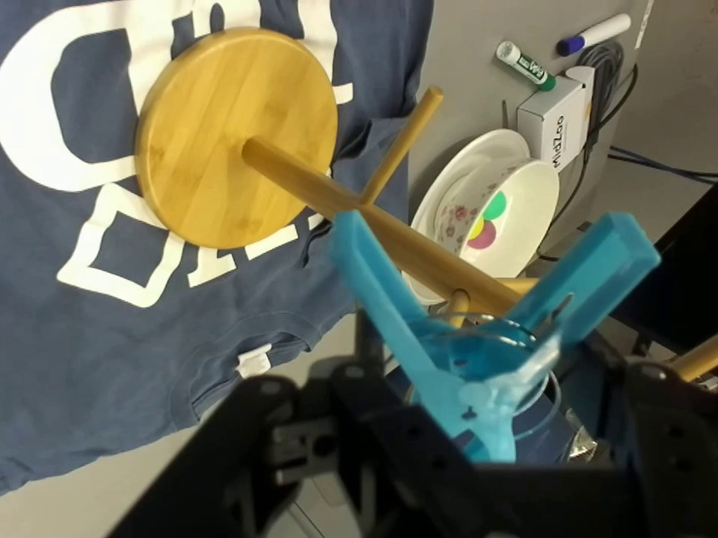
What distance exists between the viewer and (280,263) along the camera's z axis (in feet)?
1.65

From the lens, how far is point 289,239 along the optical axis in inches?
19.40

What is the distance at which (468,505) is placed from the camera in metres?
0.08

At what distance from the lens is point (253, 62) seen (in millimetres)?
357

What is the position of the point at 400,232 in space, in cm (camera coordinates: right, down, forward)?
(2.3, -2.0, 30.9)

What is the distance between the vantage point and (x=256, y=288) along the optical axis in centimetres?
49.8

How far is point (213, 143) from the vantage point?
36.7cm

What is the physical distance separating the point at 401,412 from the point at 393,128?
0.40 metres

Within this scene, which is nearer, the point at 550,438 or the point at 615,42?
the point at 615,42

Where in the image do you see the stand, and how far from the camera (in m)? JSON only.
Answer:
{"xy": [319, 187], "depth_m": 0.348}

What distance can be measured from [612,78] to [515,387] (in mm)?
733

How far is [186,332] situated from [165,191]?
5.85 inches

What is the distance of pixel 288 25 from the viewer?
37.6cm

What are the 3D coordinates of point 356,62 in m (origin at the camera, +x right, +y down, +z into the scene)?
(-0.002, -0.165, 0.439)

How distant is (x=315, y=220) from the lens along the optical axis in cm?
50.4

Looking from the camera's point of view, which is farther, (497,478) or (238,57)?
(238,57)

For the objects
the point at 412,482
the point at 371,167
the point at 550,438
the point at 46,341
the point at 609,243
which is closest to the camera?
the point at 412,482

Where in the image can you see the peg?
[458,304]

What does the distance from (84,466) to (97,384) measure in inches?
3.61
